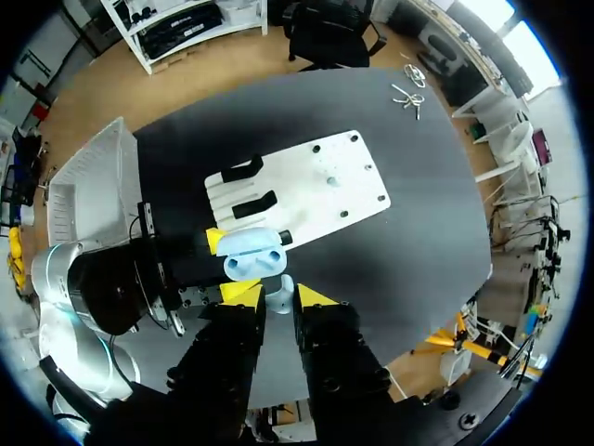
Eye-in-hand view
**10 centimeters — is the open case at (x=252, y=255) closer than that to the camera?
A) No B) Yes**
A)

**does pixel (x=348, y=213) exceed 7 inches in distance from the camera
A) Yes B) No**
A)

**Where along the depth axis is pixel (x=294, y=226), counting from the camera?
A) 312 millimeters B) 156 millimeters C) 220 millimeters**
A)

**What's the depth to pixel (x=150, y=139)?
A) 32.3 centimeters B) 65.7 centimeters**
A)

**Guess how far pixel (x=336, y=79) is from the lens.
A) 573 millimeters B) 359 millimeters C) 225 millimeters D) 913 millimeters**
B)

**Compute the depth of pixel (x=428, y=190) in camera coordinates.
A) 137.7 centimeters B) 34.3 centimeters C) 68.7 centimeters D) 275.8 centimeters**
B)

